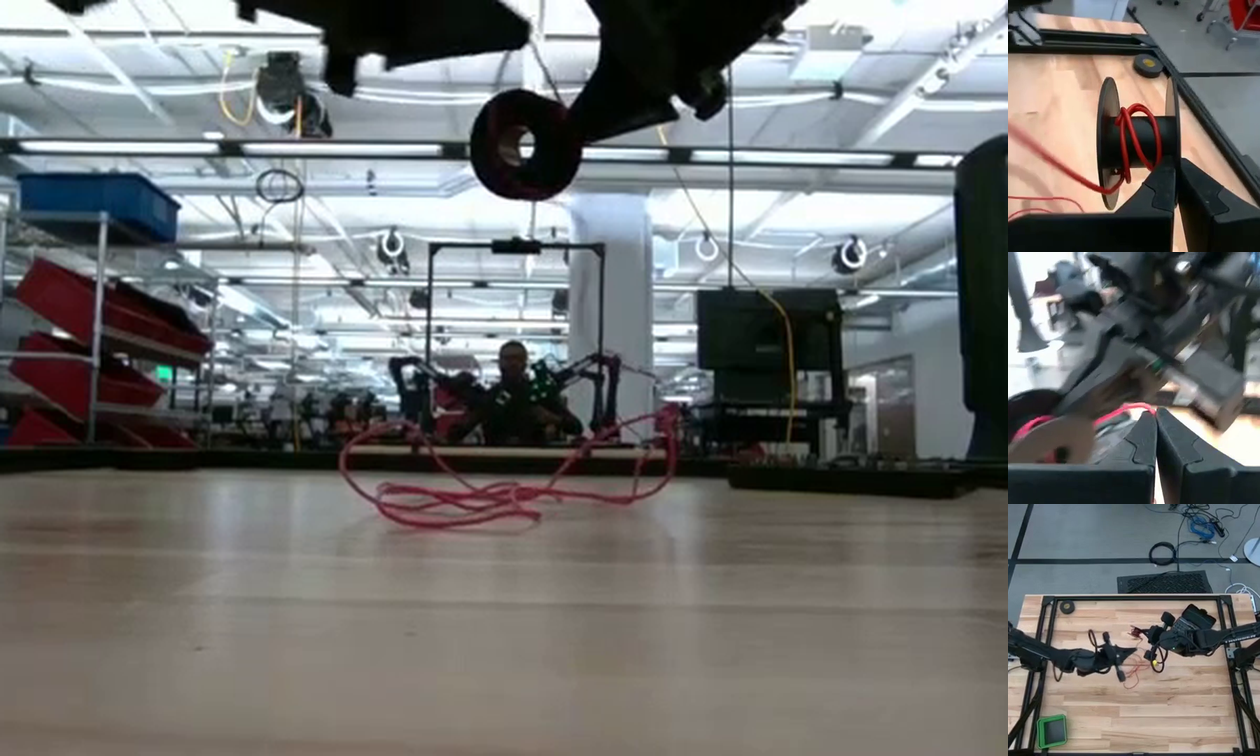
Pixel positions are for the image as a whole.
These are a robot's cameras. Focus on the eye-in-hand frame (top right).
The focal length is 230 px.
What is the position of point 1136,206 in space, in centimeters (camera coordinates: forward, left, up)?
(6.1, -0.1, -2.2)

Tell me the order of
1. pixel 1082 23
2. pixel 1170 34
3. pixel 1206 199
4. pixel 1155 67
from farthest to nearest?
pixel 1170 34 > pixel 1082 23 > pixel 1155 67 > pixel 1206 199

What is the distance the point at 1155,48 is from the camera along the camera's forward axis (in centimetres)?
63.1

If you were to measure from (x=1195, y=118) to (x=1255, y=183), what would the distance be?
0.183 metres

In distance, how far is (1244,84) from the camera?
2.315m

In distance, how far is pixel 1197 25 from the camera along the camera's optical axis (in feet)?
9.972

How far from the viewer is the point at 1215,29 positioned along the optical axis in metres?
3.126

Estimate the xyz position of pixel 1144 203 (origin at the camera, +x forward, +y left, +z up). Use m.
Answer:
(0.062, -0.003, -0.021)

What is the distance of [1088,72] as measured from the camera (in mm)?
515

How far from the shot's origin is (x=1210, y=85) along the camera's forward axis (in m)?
2.112

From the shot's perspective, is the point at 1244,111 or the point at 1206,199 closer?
the point at 1206,199

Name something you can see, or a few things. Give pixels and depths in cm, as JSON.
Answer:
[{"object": "small black reel", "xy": [1142, 142], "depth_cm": 12.3}]

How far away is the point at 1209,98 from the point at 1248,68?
3.374ft

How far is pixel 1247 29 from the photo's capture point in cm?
267.0

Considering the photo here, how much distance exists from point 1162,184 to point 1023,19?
1.839 ft

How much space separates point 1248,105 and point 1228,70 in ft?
1.819

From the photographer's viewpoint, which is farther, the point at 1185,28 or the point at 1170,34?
the point at 1185,28

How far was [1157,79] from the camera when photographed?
1.864ft
